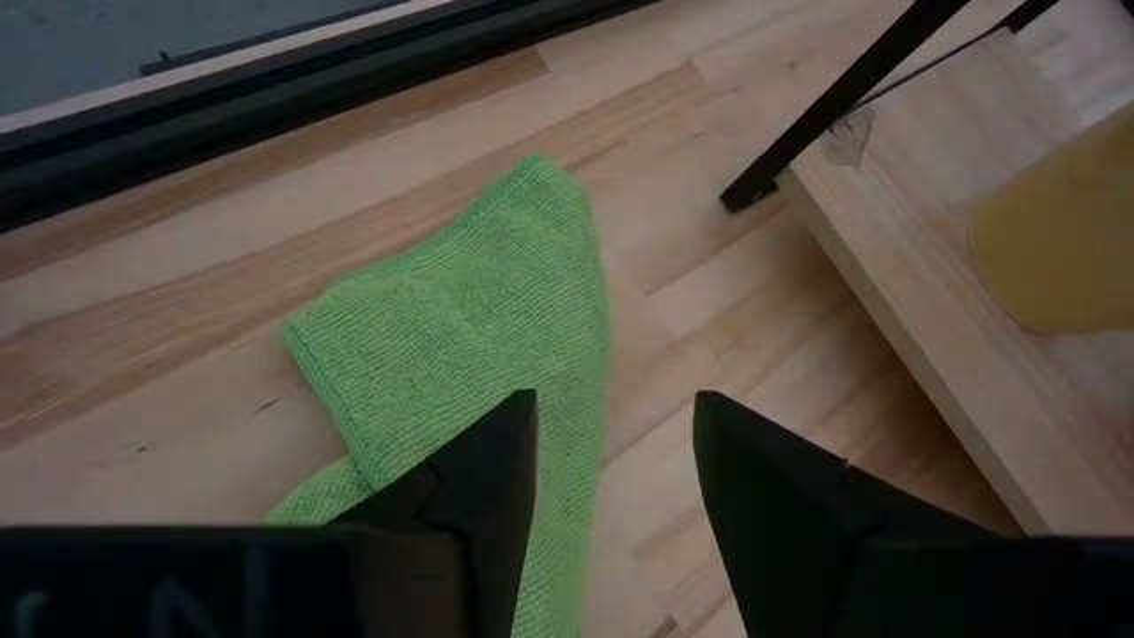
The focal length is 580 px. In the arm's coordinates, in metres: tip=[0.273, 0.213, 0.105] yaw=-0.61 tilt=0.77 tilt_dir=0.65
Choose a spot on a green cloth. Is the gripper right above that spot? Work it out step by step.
Green cloth: pixel (461, 364)
Spot straight below the gripper: (514, 485)
Offset right in the image ~ -0.025 m
Offset up in the image ~ 0.035 m
Image right, in the arm's axes = (cos(yaw), sin(yaw)) = (cos(-0.61), sin(-0.61)) = (0.820, -0.573)
Image up, in the arm's axes = (-sin(yaw), cos(yaw)) = (0.573, 0.820)
Move = offset right * image right + offset up * image up = -0.025 * (0.820, -0.573) + 0.035 * (0.573, 0.820) = (0.000, 0.043) m
Target = tip + move = (0.273, 0.213) + (0.000, 0.043) = (0.273, 0.256) m
Length of the move = sqrt(0.000**2 + 0.043**2) = 0.043 m
Lined up (within 0.02 m)? 0.043 >= 0.02, so no
